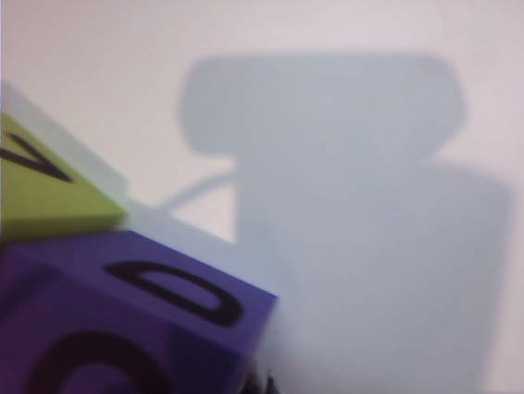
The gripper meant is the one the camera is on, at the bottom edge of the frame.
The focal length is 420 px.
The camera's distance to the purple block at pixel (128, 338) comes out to 8.4 cm.
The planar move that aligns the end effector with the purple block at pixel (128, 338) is 2.6 cm left and 1.8 cm up.
